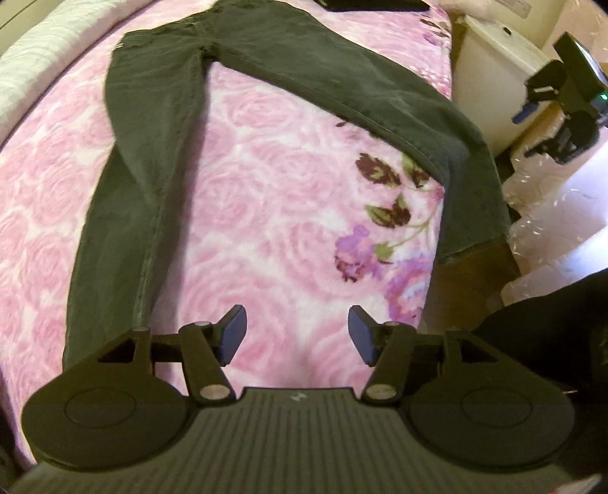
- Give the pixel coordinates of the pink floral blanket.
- <273, 181>
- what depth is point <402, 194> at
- ~309 millimetres
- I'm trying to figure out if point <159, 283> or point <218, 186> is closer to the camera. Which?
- point <159, 283>
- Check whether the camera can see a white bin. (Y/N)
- Y
